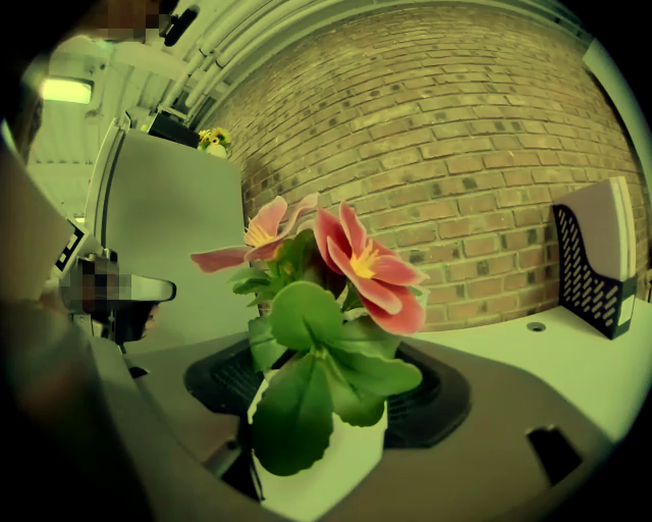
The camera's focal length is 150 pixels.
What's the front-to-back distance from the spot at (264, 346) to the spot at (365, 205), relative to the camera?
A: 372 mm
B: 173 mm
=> A
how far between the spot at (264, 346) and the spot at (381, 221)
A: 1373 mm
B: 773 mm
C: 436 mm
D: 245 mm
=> C
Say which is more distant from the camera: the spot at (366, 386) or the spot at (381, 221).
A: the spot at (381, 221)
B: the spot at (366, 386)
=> A
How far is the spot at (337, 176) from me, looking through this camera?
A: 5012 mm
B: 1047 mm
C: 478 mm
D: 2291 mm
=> C
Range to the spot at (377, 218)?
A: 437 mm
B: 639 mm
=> A
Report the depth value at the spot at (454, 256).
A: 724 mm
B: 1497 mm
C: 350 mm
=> C
